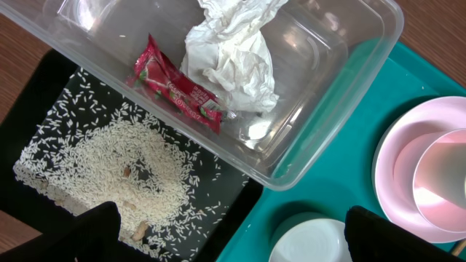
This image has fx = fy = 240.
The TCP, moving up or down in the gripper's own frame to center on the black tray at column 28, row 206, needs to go 13.6 cm down.
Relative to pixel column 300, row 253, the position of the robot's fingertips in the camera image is higher.
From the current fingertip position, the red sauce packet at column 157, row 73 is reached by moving 8.3 cm left, 1.7 cm up and 18.6 cm forward.
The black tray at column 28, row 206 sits 32.0 cm from the gripper's fingertips.
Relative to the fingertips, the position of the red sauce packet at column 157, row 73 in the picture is higher.
